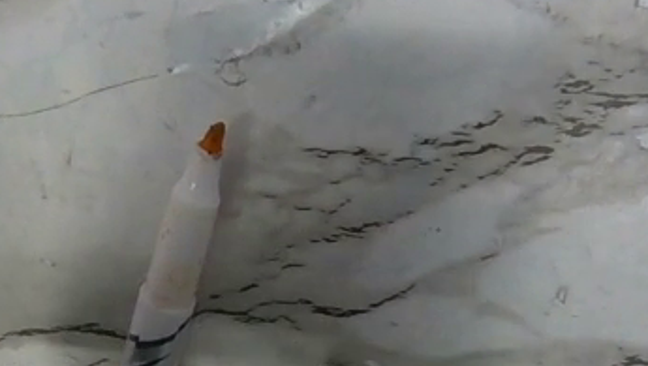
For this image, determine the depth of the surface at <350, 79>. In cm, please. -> 13
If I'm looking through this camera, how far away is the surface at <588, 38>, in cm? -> 12
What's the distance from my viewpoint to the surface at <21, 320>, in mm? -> 152
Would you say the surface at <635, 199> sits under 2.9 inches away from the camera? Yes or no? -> no
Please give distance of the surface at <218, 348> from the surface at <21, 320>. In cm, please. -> 4
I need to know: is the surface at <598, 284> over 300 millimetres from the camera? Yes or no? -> no
